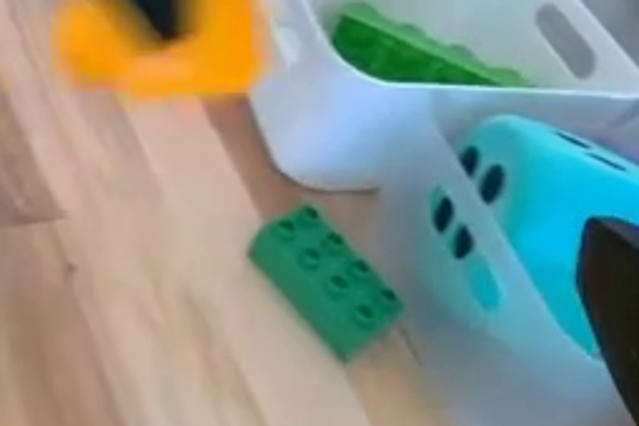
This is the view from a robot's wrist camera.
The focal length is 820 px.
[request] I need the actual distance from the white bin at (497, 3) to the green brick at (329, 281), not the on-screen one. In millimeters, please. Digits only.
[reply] 249
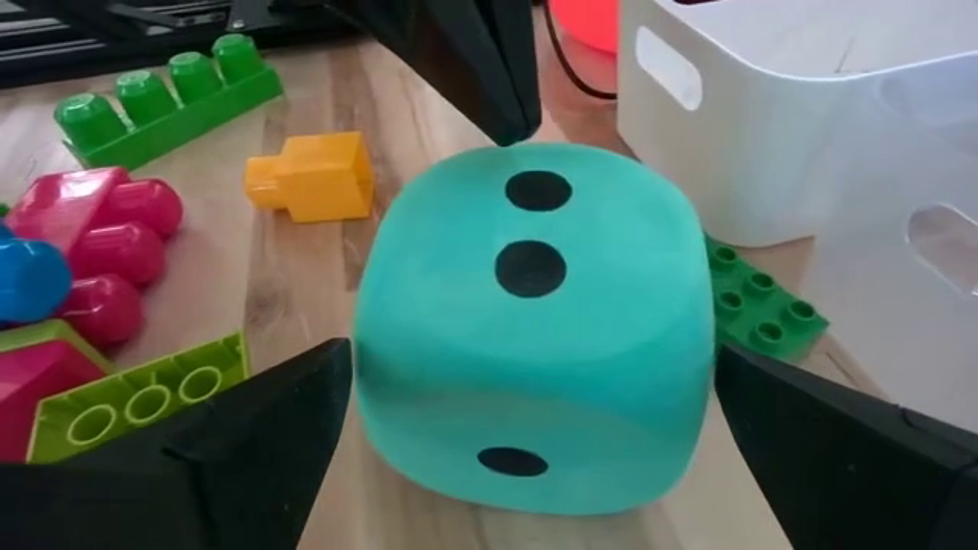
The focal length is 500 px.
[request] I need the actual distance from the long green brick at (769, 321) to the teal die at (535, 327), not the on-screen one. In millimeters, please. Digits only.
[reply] 106
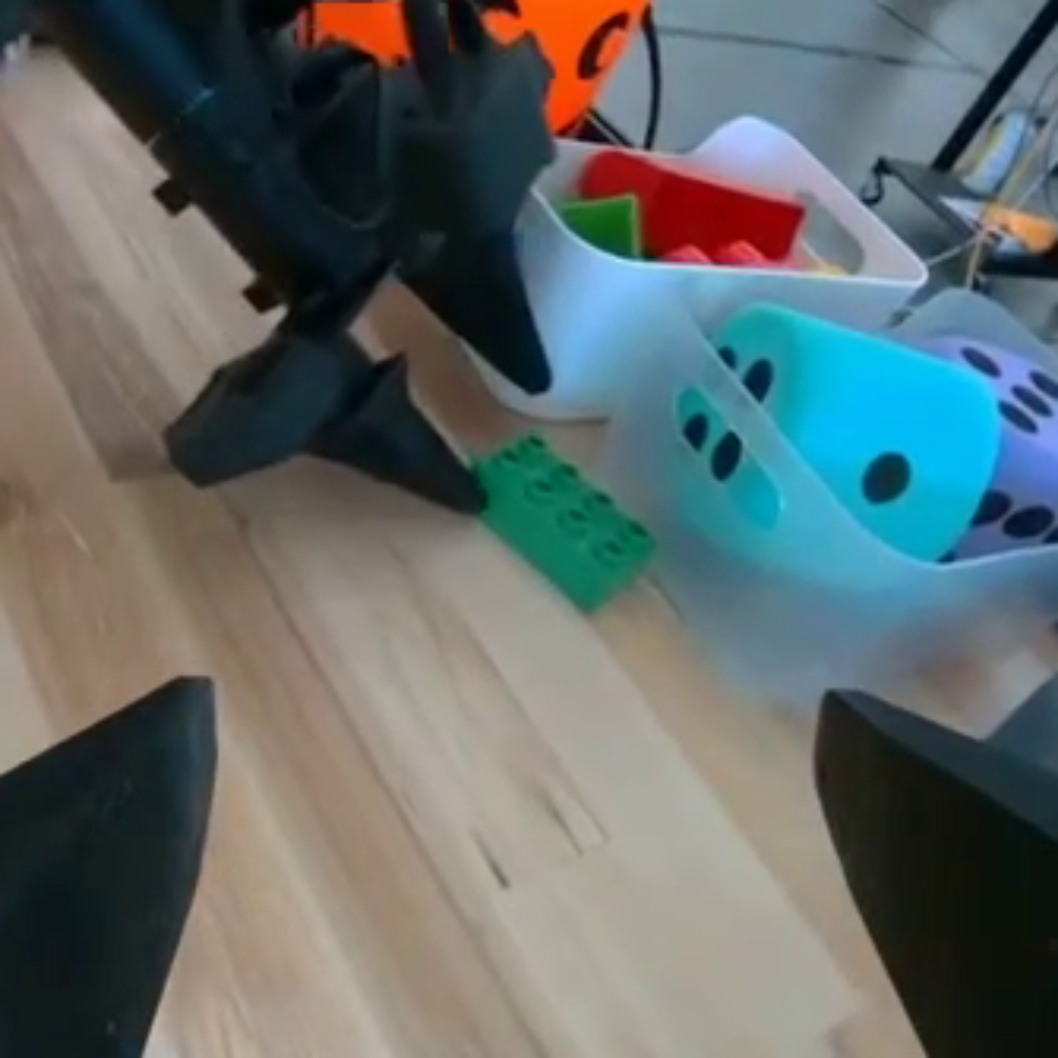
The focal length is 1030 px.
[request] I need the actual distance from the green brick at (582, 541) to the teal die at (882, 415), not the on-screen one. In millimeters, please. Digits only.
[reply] 102
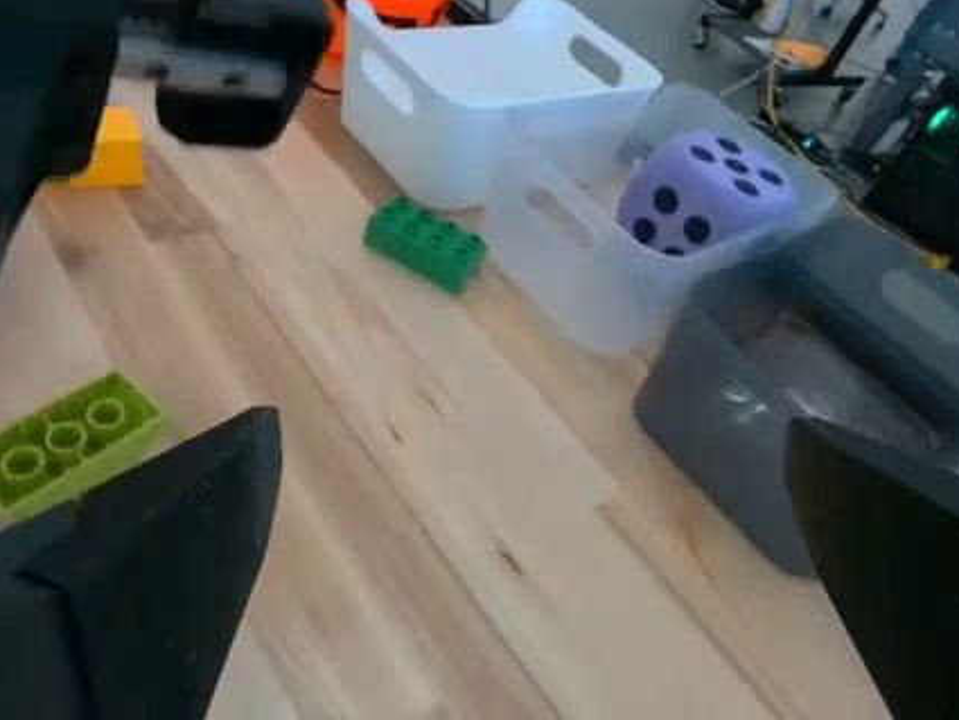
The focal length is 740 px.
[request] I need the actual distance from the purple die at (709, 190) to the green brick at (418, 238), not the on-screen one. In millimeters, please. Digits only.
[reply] 167
